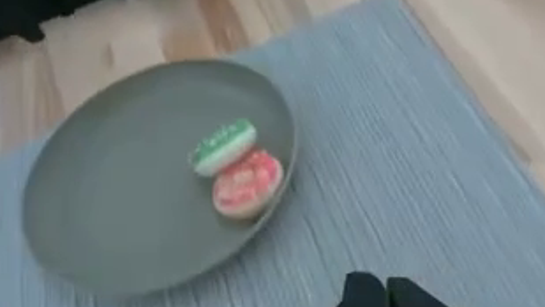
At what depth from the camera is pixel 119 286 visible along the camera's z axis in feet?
1.169

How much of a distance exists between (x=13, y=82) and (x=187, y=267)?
0.298m

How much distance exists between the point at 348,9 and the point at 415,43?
2.92 inches

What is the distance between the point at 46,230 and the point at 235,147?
0.138 m

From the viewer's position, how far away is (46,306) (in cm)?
37.8

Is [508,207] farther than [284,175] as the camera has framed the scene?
No

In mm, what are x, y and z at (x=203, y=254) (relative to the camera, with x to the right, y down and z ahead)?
(-42, 64, 358)

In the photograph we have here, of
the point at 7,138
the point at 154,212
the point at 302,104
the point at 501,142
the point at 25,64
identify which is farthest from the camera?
the point at 25,64

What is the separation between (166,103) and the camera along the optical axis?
1.471ft

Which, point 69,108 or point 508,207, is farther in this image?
point 69,108

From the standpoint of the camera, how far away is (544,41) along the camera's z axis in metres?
0.406

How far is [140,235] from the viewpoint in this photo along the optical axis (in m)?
0.386

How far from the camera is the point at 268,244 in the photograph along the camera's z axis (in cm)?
35.9

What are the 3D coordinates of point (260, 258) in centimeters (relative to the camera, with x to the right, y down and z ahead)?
(-0.7, 6.6, 35.5)

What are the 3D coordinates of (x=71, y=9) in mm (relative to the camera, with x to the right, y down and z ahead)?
(-194, -138, 591)

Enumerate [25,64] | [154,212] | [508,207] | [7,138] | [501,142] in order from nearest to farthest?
[508,207]
[501,142]
[154,212]
[7,138]
[25,64]

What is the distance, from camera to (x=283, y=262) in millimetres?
350

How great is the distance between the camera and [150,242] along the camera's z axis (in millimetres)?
380

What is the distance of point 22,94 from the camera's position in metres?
0.533

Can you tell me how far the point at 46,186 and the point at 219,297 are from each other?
156 mm

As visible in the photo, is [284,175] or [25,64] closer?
[284,175]

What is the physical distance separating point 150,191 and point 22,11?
5.33 inches

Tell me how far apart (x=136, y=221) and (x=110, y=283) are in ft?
0.164
